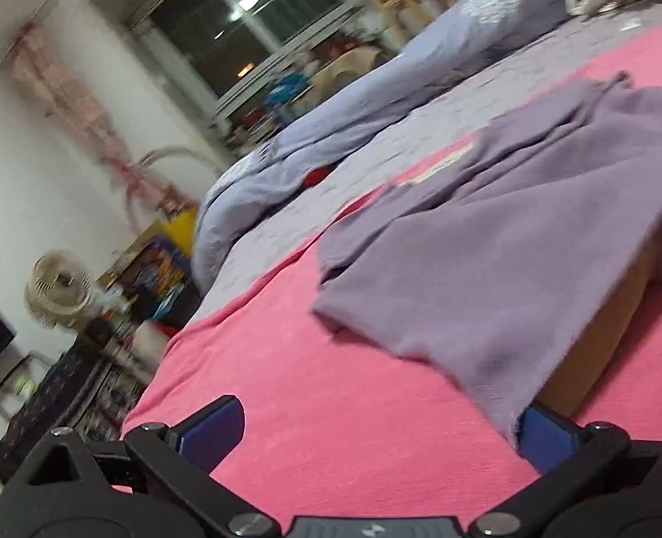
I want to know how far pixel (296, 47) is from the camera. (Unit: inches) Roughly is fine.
About 113 inches.

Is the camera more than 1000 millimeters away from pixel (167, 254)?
yes

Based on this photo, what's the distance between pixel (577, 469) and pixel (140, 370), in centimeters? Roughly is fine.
170 centimeters

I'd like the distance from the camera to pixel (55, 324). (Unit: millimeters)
1242 millimeters, roughly.

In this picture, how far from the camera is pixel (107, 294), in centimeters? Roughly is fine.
About 180 centimeters.

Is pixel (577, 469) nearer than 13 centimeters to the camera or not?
yes

